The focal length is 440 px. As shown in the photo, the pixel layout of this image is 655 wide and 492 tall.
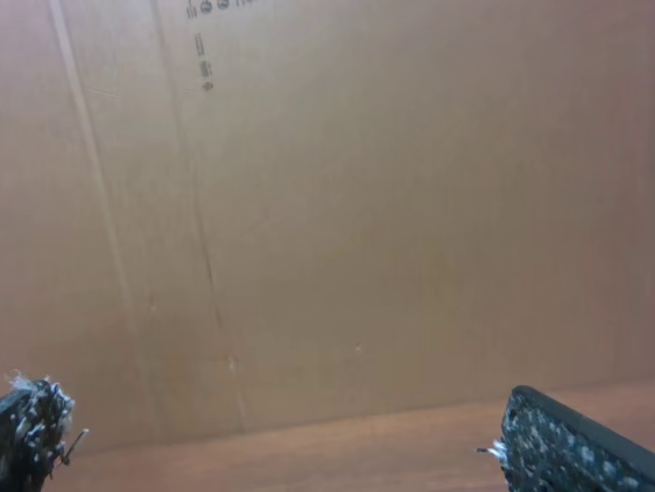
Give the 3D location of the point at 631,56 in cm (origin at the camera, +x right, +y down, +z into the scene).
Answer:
(38.2, -23.9, 58.8)

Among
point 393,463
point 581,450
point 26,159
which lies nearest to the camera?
point 581,450

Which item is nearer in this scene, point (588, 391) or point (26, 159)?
point (26, 159)

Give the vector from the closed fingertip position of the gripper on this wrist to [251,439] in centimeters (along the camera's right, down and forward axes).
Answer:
(-10.7, 25.8, 56.8)

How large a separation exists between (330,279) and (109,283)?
33.5 cm

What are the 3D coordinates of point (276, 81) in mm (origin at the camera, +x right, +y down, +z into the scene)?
(-69, -220, 588)

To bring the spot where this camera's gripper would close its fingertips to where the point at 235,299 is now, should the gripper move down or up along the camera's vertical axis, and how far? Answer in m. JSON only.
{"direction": "down", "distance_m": 0.046}

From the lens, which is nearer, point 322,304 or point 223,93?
point 223,93

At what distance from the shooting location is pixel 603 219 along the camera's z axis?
2.061 feet

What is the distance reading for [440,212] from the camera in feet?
2.054

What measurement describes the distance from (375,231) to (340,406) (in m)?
0.272

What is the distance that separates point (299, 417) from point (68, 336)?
382 mm

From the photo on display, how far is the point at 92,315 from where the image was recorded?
654 mm

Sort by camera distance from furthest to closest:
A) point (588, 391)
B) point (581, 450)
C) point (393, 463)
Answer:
point (588, 391) > point (393, 463) > point (581, 450)

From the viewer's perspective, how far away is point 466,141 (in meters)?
0.607

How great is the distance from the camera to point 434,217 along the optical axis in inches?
24.71

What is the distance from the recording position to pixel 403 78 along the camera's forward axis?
58.9 centimetres

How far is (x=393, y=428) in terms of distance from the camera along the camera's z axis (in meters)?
0.637

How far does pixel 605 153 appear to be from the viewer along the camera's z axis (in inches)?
24.07

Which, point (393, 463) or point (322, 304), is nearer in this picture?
point (393, 463)

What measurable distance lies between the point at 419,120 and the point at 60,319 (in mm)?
609

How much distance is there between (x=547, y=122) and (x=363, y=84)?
246mm

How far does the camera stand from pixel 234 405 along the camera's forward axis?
0.678 metres

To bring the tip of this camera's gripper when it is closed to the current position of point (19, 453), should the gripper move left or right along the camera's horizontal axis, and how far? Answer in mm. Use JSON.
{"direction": "left", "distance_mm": 45}

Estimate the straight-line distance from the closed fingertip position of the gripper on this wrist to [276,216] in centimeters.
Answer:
54.2

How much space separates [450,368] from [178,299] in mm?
417

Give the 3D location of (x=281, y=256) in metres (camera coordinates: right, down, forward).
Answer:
(-0.067, 0.015, 0.639)
